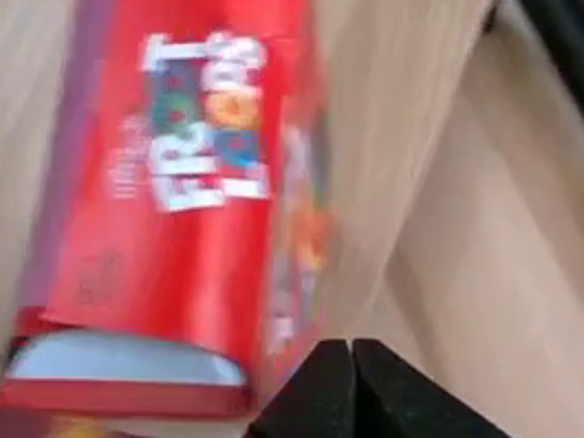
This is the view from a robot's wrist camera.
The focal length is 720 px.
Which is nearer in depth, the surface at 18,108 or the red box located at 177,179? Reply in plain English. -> Between the surface at 18,108 and the red box located at 177,179, the one closer to the camera is the red box located at 177,179.
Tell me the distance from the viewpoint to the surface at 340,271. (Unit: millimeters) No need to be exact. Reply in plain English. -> The distance between the camera and the surface at 340,271 comes out to 222 mm.
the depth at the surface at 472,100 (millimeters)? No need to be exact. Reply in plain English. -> The camera is separated from the surface at 472,100 by 290 mm.
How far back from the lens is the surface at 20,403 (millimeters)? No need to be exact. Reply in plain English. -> The distance between the lens and the surface at 20,403 is 99 mm.
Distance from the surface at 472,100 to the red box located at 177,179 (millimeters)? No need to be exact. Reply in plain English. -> Measured point to point, the red box located at 177,179 and the surface at 472,100 are 214 mm apart.
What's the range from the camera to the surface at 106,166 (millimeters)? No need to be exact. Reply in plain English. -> In camera coordinates, the surface at 106,166 has a depth of 99 mm.
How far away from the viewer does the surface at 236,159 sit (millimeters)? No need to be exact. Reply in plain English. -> The camera is separated from the surface at 236,159 by 103 mm.
